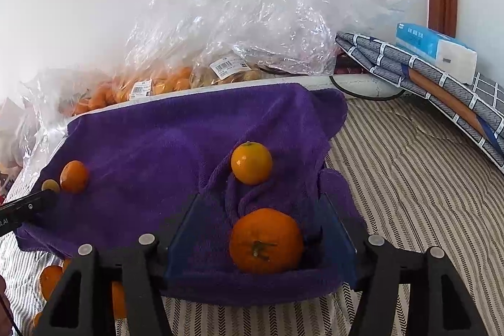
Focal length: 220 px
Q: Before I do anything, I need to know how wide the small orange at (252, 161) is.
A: I'd put it at 32 millimeters.
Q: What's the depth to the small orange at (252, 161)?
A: I'd say 167 millimeters.
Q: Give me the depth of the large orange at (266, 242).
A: Looks like 103 millimeters.
